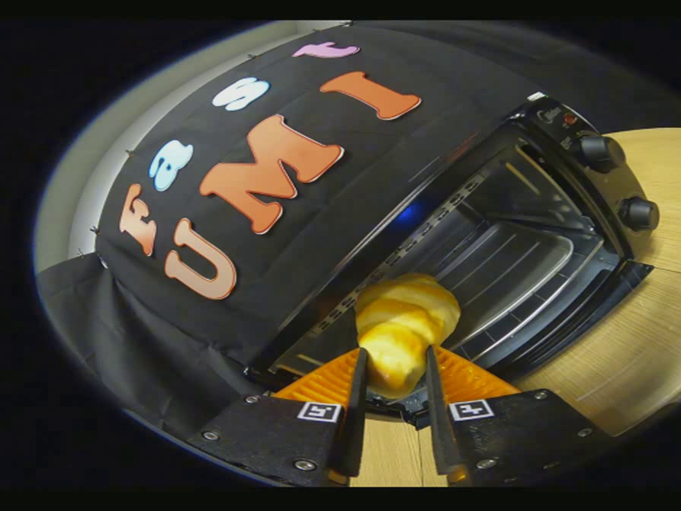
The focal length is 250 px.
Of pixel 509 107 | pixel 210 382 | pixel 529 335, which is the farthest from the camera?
pixel 210 382

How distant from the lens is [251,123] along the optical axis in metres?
0.695

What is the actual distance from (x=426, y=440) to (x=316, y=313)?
0.652 ft

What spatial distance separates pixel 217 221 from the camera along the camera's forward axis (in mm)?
805

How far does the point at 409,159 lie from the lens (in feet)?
2.236

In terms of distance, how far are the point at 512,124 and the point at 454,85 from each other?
0.755 m

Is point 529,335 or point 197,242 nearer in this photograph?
point 529,335

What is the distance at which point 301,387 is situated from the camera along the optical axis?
0.314 feet

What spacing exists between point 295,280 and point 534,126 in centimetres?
80.8

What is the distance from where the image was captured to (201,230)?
822 millimetres

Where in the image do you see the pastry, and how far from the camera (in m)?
(405, 326), 0.138 m

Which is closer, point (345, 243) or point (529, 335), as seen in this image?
point (529, 335)

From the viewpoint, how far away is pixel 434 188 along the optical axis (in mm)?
136

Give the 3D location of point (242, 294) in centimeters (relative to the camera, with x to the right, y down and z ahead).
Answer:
(-37.6, 16.1, 88.0)

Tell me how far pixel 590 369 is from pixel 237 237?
91.7 cm

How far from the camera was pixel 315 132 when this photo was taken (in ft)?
2.263

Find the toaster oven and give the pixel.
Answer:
(512, 239)

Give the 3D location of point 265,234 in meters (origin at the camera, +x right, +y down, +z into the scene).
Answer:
(-0.253, -0.079, 0.802)

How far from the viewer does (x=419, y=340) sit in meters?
0.130
